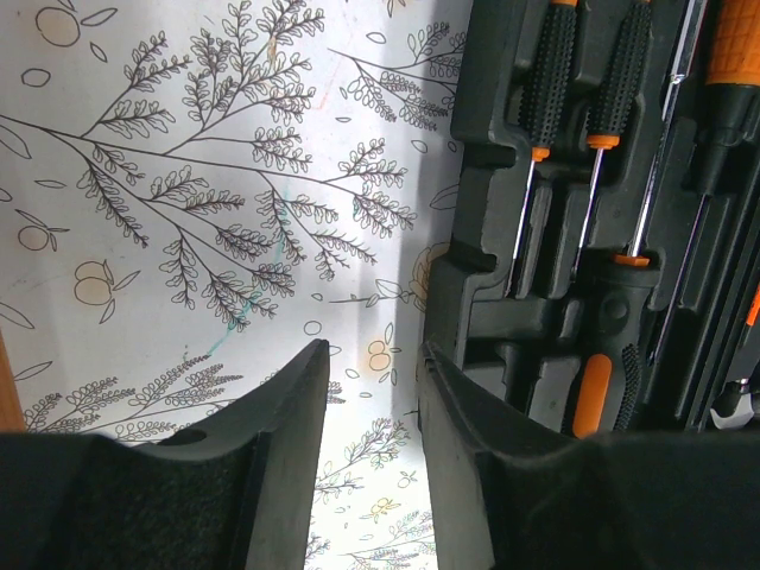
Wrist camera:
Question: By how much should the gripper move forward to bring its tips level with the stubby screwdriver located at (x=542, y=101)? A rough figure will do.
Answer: About 57 mm

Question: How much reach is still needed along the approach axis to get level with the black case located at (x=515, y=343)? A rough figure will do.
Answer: About 23 mm

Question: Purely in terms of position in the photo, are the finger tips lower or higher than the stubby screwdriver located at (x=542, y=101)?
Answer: Lower

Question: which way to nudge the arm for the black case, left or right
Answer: Right

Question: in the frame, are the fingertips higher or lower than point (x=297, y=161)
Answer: Lower

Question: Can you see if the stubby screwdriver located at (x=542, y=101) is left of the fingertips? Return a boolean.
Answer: False

